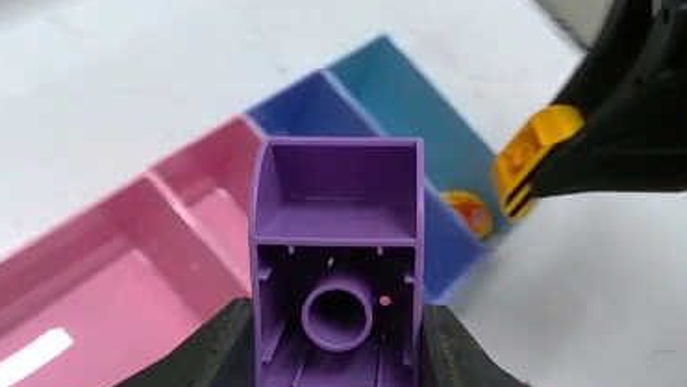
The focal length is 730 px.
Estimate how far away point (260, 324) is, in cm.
13.7
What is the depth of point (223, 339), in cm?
12.0
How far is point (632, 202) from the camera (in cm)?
69.8
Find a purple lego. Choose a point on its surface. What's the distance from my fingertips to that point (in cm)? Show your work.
Where the fingertips would meet: at (339, 320), depth ≈ 14.9 cm
Purple lego: at (336, 202), depth ≈ 14.8 cm
Forward = object depth − fingertip depth = 14.8 − 14.9 = -0.1 cm
Right of the fingertips ≈ -0.1 cm
Down from the fingertips ≈ -2.4 cm
Straight-line distance = √(forward² + right² + down²) = √((-0.1)² + (-0.1)² + (-2.4)²) = 2.4 cm
